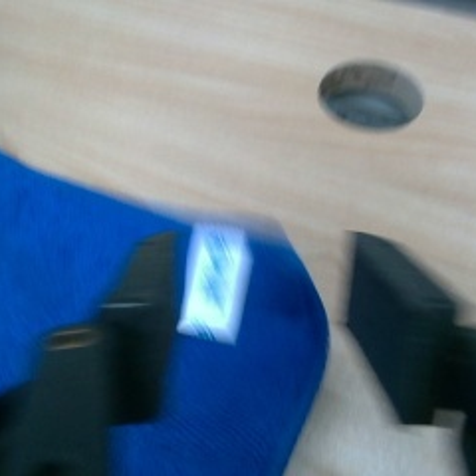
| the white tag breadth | 2.2 cm |
